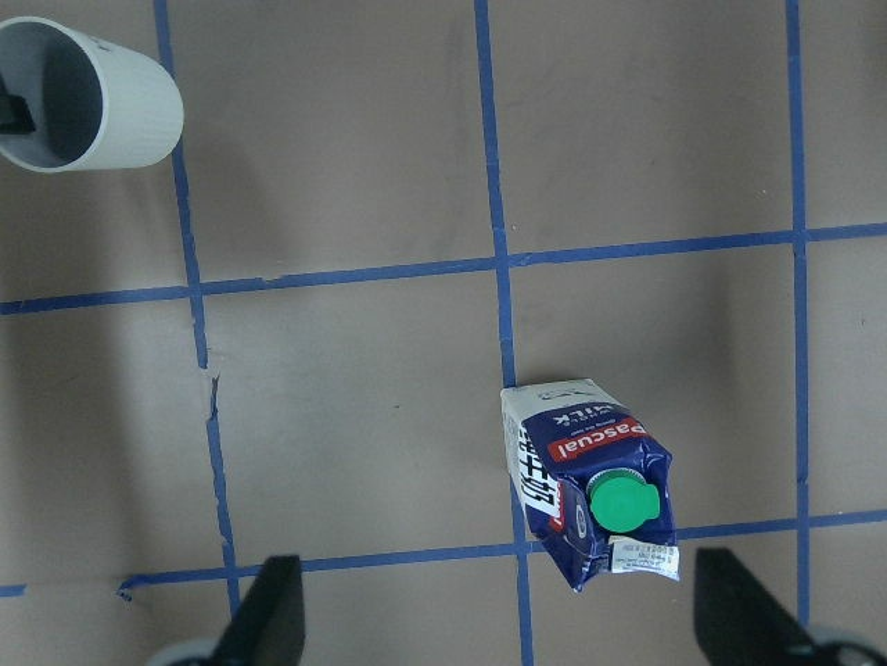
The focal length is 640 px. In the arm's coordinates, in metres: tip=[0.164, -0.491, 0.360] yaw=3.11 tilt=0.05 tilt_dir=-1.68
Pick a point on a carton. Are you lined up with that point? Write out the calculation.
Carton: at (589, 479)
Spot straight below the gripper: (461, 377)
Offset right in the picture ~ 0.064 m
Offset up in the picture ~ -0.033 m
Picture right, in the arm's axes = (cos(yaw), sin(yaw)) = (cos(3.11), sin(3.11)) = (-1.000, 0.032)
Picture up, in the arm's axes = (-sin(yaw), cos(yaw)) = (-0.032, -1.000)
Move = offset right * picture right + offset up * picture up = 0.064 * (-1.000, 0.032) + (-0.033) * (-0.032, -1.000) = (-0.063, 0.035) m
Goal = tip + move = (0.164, -0.491) + (-0.063, 0.035) = (0.101, -0.456) m
Distance to move = sqrt((-0.063)**2 + 0.035**2) = 0.072 m
Lined up (within 0.02 m)? 0.072 >= 0.02, so no
